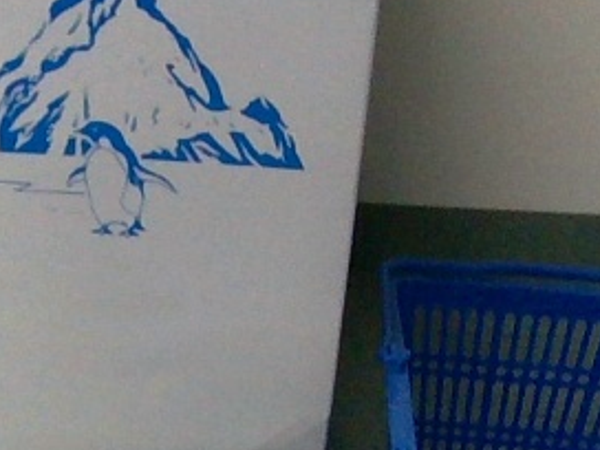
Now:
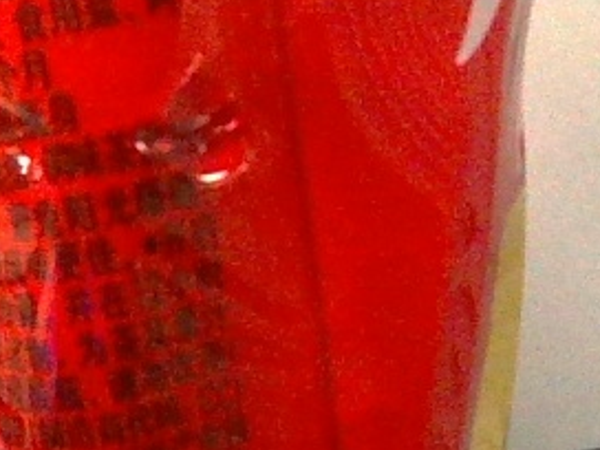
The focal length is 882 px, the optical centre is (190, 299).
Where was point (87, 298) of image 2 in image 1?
out of view
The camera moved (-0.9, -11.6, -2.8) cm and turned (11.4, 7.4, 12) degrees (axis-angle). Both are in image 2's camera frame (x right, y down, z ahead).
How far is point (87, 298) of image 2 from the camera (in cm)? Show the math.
Same point in image 1: out of view, so can't triangulate
Estimated depth ≈ 6.1 cm
